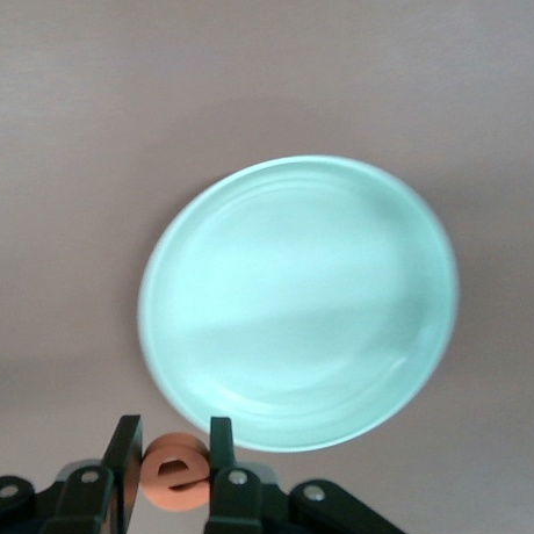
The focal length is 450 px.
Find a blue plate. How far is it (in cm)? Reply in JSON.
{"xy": [298, 293], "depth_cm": 30.0}
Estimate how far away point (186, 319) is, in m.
0.30
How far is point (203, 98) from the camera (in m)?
0.27
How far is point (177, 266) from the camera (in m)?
0.28
